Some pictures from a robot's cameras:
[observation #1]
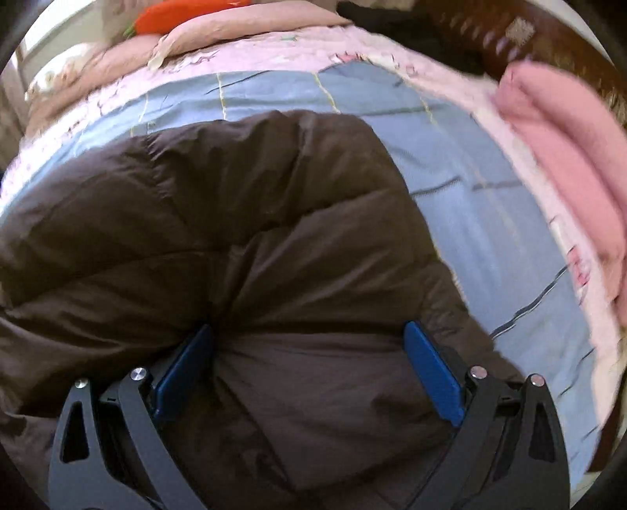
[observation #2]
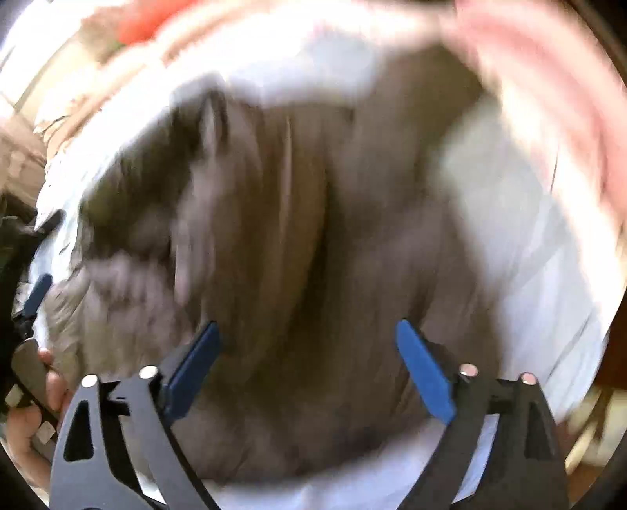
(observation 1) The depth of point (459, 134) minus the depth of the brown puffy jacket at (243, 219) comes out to 187 mm.
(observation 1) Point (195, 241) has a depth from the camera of 107 mm.
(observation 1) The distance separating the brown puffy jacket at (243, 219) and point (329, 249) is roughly 44 mm.
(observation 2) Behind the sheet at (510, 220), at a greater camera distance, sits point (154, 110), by 166 mm.
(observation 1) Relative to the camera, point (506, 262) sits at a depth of 212 mm.
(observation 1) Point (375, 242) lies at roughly 112 mm from the camera.
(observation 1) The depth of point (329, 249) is 109 mm.
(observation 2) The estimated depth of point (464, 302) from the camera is 179 mm.
